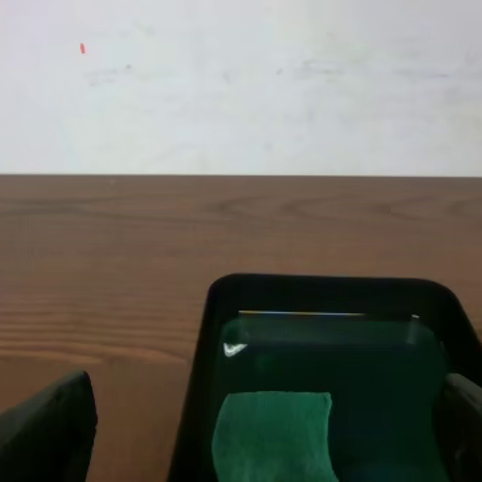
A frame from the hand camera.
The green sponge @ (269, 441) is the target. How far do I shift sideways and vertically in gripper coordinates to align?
0.2 cm to the right, 13.0 cm down
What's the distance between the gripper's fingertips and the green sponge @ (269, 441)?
16.0 cm
